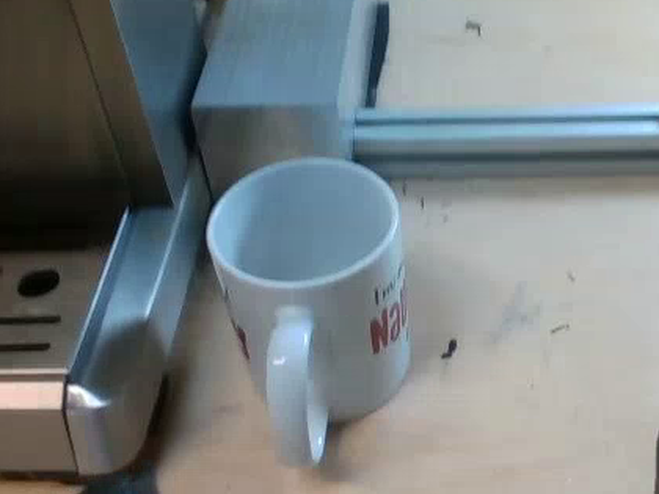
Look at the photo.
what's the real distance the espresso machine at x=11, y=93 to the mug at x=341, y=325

That's roughly 18.8cm.

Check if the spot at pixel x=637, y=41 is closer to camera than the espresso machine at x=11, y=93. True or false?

false

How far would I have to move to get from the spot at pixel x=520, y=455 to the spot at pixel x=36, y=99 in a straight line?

They're about 27.1cm apart.

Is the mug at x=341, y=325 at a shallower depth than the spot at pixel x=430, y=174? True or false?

true

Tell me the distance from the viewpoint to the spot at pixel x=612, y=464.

Roughly 40.6cm from the viewpoint.

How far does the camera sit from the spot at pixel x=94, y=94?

Its depth is about 44.7cm.

